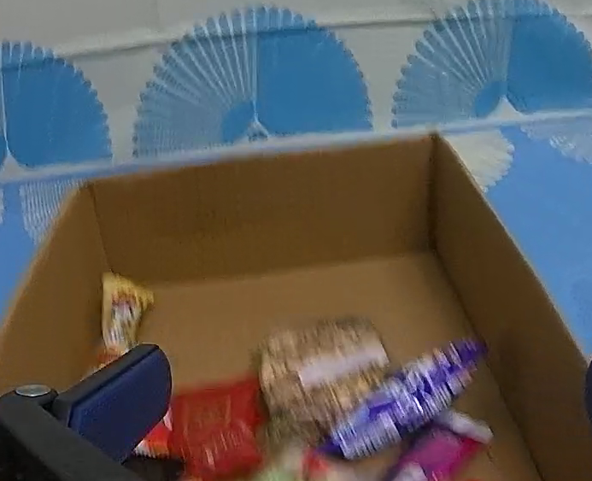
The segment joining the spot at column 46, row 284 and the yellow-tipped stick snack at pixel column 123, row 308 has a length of 2.8 inches.
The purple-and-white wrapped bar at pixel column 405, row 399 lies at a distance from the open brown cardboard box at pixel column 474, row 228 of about 4.8 inches.
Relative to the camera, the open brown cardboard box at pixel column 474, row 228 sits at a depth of 15.3 inches.
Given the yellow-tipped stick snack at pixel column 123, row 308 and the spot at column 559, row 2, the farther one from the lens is the spot at column 559, row 2.
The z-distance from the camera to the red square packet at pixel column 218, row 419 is 13.9 inches.
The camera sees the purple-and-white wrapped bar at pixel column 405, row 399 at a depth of 13.1 inches.
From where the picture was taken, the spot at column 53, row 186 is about 28.2 inches away.
